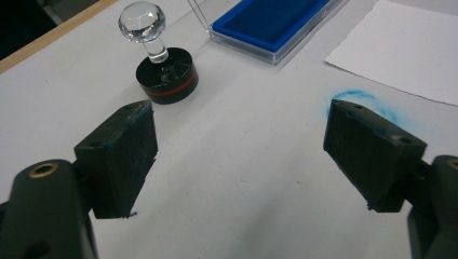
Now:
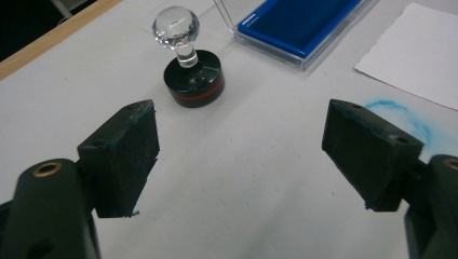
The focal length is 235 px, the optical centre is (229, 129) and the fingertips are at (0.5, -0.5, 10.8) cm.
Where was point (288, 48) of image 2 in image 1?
[260, 43]
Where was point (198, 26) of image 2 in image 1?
[164, 18]
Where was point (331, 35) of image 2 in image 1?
[302, 30]
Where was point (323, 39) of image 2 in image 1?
[294, 34]
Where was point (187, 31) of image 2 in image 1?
[152, 22]
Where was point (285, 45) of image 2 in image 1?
[257, 41]
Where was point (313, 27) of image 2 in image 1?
[285, 23]
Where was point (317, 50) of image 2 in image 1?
[288, 44]
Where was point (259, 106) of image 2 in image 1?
[231, 100]
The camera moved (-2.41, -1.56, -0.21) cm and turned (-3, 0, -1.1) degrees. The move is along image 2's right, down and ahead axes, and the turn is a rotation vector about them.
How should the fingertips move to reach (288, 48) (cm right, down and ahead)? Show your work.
Match in image 1: (260, 43)
Lens distortion: small
With the camera's turn undone = (260, 43) rotated by (3, 0, 1.1) degrees = (262, 29)
Shift in x = 262 - 288 = -26 px
Pixels from centre = 262 - 229 = 33 px
Depth = (focal length * move right - pixels from centre * move ahead) / shift = (235 * (-2.41) - 33 * (-0.21)) / (-26) = (-566.35 - (-6.93)) / (-26) = -559.42 / (-26) = 21.5 cm
Right of the camera = (x - centre x) * depth / focal length = (288 - 229) * 21.5 / 235 = 5.4 cm
Down from the camera = (y - centre y) * depth / focal length = (48 - 129) * 21.5 / 235 = -7.4 cm
From the fingertips = (right, down, depth) - fingertips = (5.4, -7.4, 21.5) - (0.5, -0.5, 10.8) = (4.9, -6.9, 10.7) cm
Between the fingers? no
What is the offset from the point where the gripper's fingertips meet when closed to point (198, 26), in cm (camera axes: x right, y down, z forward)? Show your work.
Match in image 1: (164, 18)
Lens distortion: small
With the camera's turn undone = (164, 18) rotated by (3, 0, 1.1) degrees = (165, 1)
Shift in x = 165 - 198 = -33 px
Pixels from centre = 165 - 229 = -64 px
Depth = (focal length * move right - pixels from centre * move ahead) / shift = (235 * (-2.41) - (-64) * (-0.21)) / (-33) = (-566.35 - 13.44) / (-33) = -579.79 / (-33) = 17.6 cm
Right of the camera = (x - centre x) * depth / focal length = (198 - 229) * 17.6 / 235 = -2.3 cm
Down from the camera = (y - centre y) * depth / focal length = (26 - 129) * 17.6 / 235 = -7.7 cm
From the fingertips = (right, down, depth) - fingertips = (-2.3, -7.7, 17.6) - (0.5, -0.5, 10.8) = (-2.8, -7.2, 6.8) cm
Between the fingers? no
